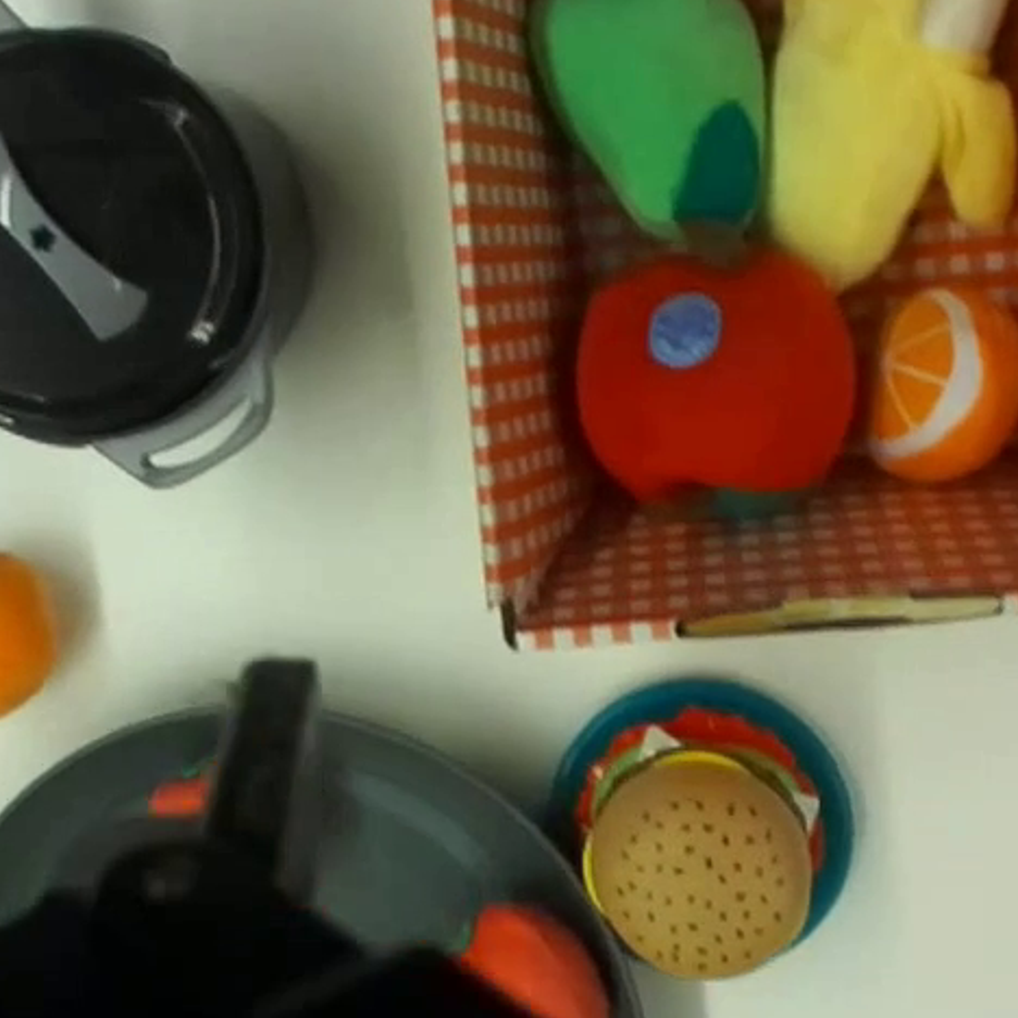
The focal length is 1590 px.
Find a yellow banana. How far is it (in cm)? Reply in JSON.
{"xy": [864, 68], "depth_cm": 43.2}
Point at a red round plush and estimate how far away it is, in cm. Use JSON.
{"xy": [716, 377], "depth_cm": 43.9}
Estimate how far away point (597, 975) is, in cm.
53.8
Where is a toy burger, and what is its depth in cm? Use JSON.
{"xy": [699, 864], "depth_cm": 48.0}
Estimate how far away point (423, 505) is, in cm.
54.0
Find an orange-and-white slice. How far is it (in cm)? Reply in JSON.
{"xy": [949, 381], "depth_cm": 45.8}
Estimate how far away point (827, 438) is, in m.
0.450
